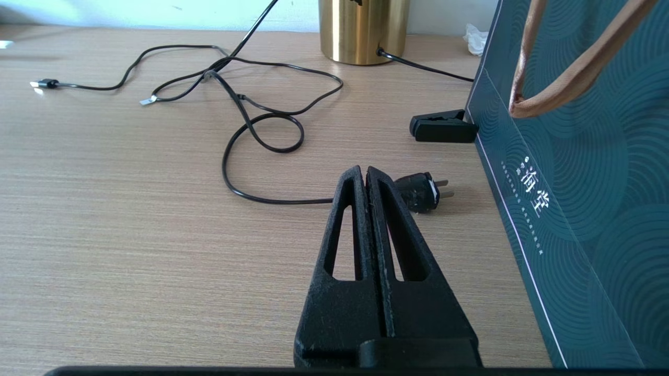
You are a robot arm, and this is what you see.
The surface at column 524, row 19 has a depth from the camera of 25.6 cm.
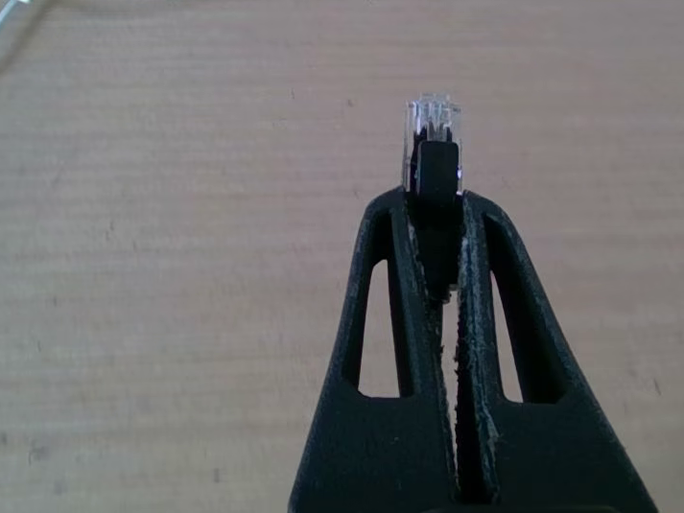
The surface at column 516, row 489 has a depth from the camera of 7.1 cm.
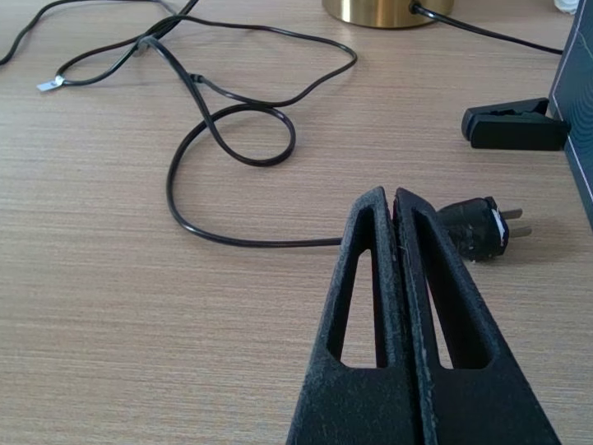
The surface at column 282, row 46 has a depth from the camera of 44.2 cm.
